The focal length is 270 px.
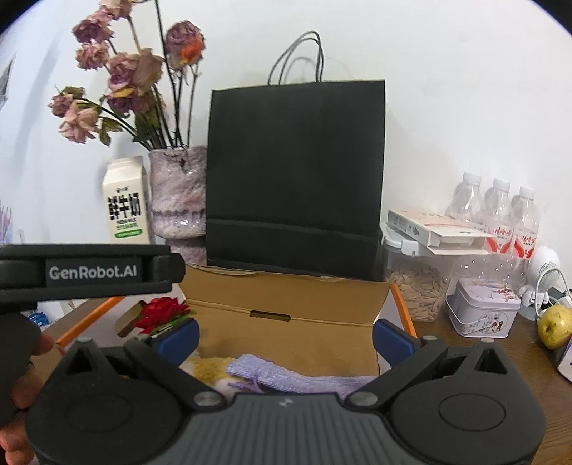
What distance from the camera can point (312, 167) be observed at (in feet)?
1.056

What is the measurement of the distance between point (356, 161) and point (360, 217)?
0.228 ft

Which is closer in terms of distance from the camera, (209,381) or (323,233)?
(209,381)

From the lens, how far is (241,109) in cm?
32.5

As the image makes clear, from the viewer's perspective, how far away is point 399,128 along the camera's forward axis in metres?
0.366

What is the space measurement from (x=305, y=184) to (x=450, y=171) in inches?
10.05

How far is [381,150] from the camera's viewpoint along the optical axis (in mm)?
280

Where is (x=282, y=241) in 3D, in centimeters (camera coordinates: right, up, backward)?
(-0.7, 2.2, -36.7)

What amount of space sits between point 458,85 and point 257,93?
1.089ft

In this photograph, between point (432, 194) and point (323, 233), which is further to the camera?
point (432, 194)

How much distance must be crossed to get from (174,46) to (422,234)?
1.284 feet

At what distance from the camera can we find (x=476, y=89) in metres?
0.294

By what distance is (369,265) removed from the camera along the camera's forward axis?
1.100 feet

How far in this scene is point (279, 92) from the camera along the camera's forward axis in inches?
11.96

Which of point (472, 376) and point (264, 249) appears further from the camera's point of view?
point (264, 249)

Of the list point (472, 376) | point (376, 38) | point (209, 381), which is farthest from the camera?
point (376, 38)

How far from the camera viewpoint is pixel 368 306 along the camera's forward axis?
33.6 centimetres

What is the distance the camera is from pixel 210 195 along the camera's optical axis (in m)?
0.377

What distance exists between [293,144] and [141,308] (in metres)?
0.290

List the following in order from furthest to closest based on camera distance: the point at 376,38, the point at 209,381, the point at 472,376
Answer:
1. the point at 376,38
2. the point at 209,381
3. the point at 472,376

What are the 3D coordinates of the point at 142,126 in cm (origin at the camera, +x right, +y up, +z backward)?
(-24.1, 21.7, -35.3)

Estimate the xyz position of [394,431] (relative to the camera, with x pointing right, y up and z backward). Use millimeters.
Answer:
(22, -36, -44)

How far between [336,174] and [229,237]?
0.589 ft
